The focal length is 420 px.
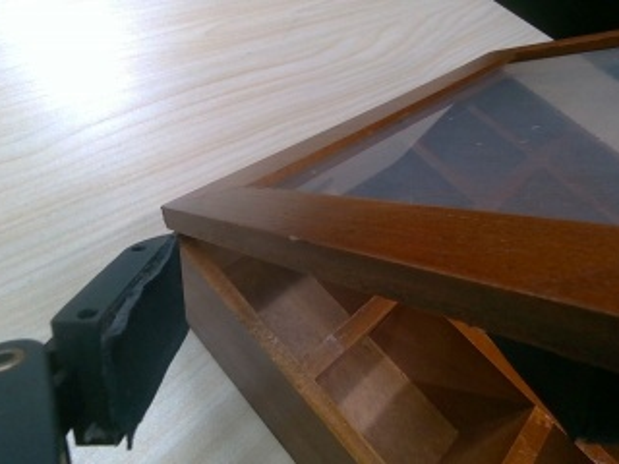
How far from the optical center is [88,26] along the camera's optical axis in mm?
282

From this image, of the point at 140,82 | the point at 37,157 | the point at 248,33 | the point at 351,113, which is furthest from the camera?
the point at 248,33

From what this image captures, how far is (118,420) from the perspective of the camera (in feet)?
0.222

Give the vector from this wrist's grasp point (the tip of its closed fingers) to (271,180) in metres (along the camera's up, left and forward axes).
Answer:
(0.028, 0.020, 0.050)

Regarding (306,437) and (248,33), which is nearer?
(306,437)

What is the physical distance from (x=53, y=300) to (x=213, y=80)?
0.180 m

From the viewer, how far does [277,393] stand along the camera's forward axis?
137 mm

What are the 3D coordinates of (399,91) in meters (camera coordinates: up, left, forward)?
(0.113, -0.072, 0.340)

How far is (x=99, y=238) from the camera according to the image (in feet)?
0.639

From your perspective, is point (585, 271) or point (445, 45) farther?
point (445, 45)

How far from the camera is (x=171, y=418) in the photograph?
160mm

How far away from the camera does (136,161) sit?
22.7 cm

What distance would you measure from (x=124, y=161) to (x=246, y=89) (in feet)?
0.344

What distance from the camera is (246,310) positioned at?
0.129 meters

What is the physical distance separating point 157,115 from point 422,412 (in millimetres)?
218

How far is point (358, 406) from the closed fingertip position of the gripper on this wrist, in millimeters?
95

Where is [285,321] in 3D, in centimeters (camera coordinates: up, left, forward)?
(-4.1, 1.1, 19.2)

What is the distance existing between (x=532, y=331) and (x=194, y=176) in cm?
20.1

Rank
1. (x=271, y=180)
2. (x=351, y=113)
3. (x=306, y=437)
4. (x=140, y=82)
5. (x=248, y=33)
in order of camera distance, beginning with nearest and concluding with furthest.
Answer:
(x=306, y=437) < (x=271, y=180) < (x=140, y=82) < (x=351, y=113) < (x=248, y=33)

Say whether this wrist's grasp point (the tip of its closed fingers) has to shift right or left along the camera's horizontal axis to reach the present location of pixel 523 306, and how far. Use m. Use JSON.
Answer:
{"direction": "right", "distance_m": 0.026}

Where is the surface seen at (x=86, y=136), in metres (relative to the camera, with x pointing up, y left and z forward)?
(0.053, 0.124, 0.228)

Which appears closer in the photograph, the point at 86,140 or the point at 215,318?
the point at 215,318

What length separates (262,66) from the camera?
0.309 metres

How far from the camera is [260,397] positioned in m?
0.153

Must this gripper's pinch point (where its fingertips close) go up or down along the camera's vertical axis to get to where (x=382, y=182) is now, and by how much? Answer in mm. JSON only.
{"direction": "up", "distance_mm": 26}

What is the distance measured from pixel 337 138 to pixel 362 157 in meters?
0.018

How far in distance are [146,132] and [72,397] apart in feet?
0.674
